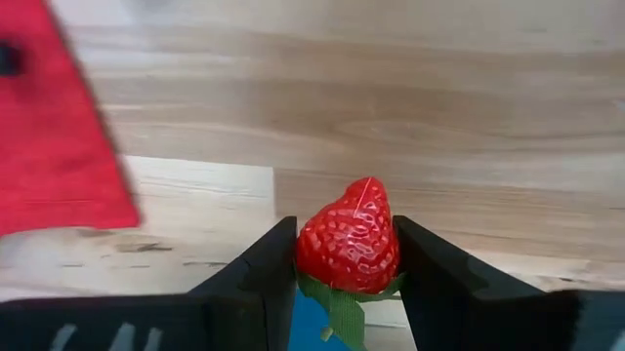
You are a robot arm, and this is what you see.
- the point at (x=239, y=40) z-depth (m): 0.114
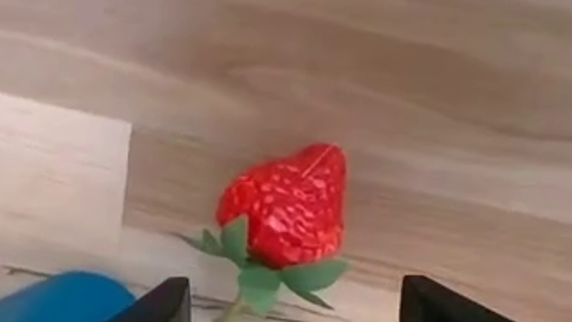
- the point at (x=87, y=146) z-depth (m): 0.153
